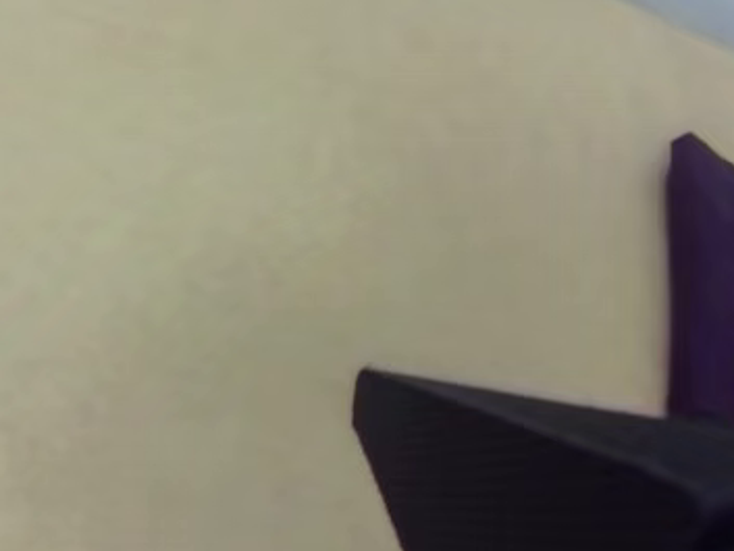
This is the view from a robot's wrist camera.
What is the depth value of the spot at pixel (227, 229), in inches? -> I'd say 12.3 in.
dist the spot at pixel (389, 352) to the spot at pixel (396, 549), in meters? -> My estimate is 0.087 m.
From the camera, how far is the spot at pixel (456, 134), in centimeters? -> The camera is 38.7 cm from the spot at pixel (456, 134).
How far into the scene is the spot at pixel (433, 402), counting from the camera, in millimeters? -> About 94 mm.
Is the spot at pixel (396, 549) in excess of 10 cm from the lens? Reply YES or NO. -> YES
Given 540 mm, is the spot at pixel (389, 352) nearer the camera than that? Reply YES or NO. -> YES
